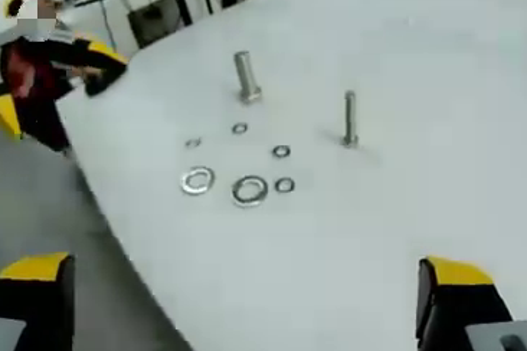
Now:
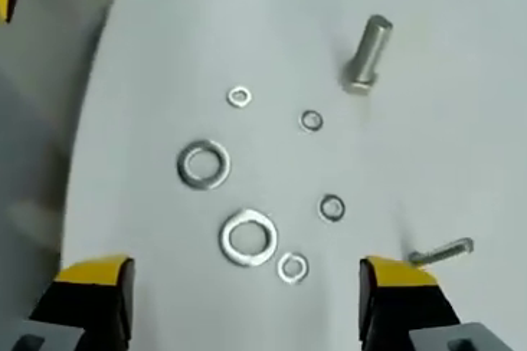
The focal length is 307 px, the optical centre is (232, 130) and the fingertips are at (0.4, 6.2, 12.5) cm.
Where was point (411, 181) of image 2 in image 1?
[320, 116]
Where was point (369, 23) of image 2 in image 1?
[235, 61]
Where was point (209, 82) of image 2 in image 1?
[169, 148]
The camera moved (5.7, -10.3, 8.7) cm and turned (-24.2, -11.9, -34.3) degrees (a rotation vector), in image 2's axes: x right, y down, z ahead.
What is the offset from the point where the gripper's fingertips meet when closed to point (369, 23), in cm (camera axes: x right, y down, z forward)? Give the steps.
Same point in image 1: (235, 61)
Lens distortion: too large to triangulate
Depth ≈ 19.1 cm
Right of the camera ≈ 9.6 cm
Down from the camera ≈ -7.5 cm
From the fingertips = (right, down, depth) - fingertips = (9.6, -7.5, 19.1) - (0.4, 6.2, 12.5) = (9.2, -13.7, 6.6) cm
Between the fingers? no
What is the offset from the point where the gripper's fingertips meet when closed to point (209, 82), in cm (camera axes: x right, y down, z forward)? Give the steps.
Same point in image 1: (169, 148)
Lens distortion: small
Without the rotation = (169, 148) rotated by (24.2, 11.9, 34.3) degrees = (269, -1)
Shift in y = -1 - 82 = -83 px
Pixels from centre = -1 - 130 = -131 px
Depth = (focal length * move down - pixels from centre * move ahead) / shift = (307 * (-10.3) - (-131) * 8.7) / (-83) = (-3162.1 - (-1139.7)) / (-83) = -2022.4 / (-83) = 24.4 cm
Right of the camera = (x - centre x) * depth / focal length = (209 - 232) * 24.4 / 307 = -1.8 cm
Down from the camera = (y - centre y) * depth / focal length = (82 - 130) * 24.4 / 307 = -3.8 cm
From the fingertips = (right, down, depth) - fingertips = (-1.8, -3.8, 24.4) - (0.4, 6.2, 12.5) = (-2.2, -10.0, 11.9) cm
Between the fingers? no
